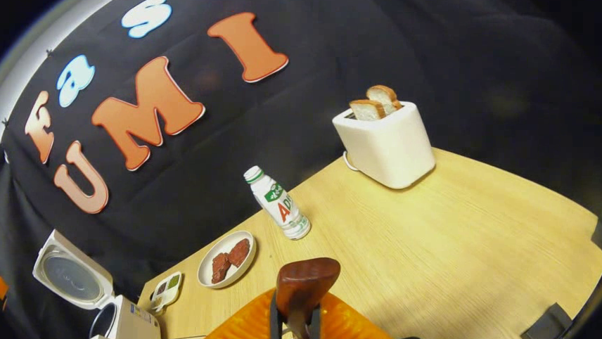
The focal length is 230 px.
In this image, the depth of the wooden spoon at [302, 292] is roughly 89 mm.
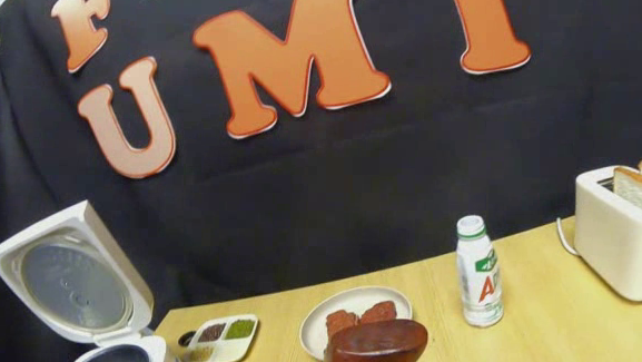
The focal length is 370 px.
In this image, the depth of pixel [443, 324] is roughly 518 mm.
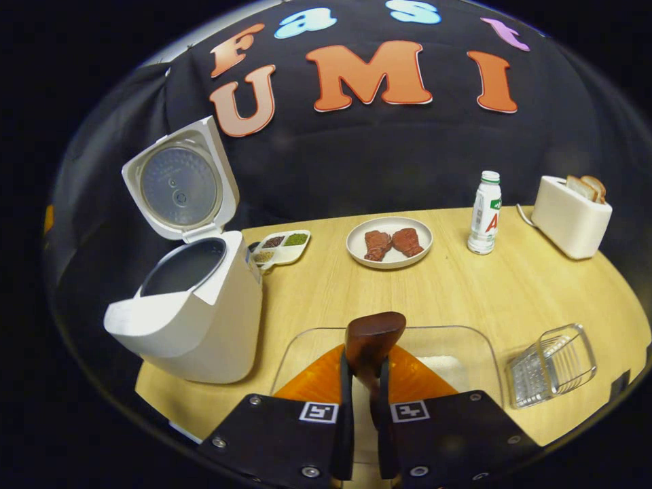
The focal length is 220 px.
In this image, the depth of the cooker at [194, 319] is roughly 186 mm.
